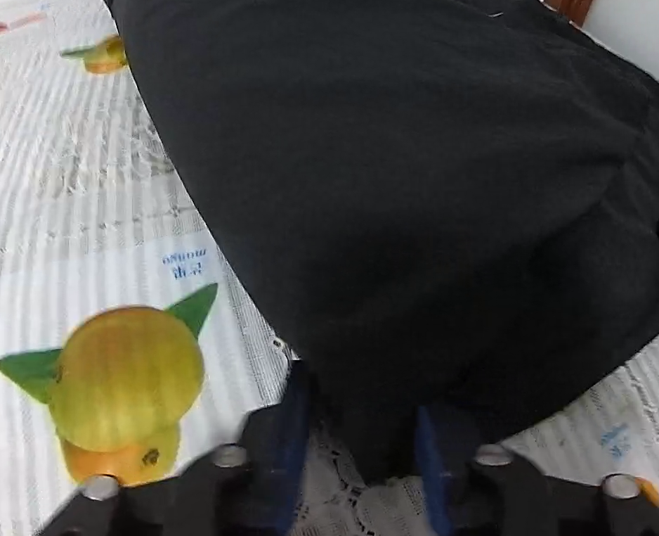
distance camera the spot at (444, 340)
A rough figure will do.

10 centimeters

I wonder if the spot at (338, 487) is further away from the camera than the spot at (641, 331).

nope

Which one is more distant from the lens: the spot at (612, 363) or the spot at (596, 477)?

the spot at (612, 363)

